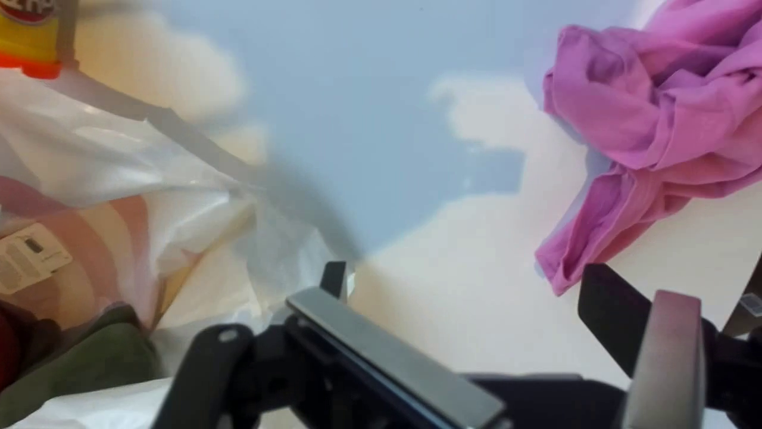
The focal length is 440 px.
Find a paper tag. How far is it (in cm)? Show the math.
Position in the image: (33, 252)
Edge pixels: (17, 231), (38, 281)
Size in pixels = √((38 − 17)² + (281 − 231)²) = 54 px
Actual size ≈ 3.4 cm
Depth = focal length × actual size ÷ size in pixels = 440 × 3.4 ÷ 54 = 27.7 cm
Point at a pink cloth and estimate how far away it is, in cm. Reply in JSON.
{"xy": [617, 90], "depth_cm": 23.5}
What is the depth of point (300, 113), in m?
0.264
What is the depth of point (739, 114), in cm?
23.7
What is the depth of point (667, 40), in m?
0.254
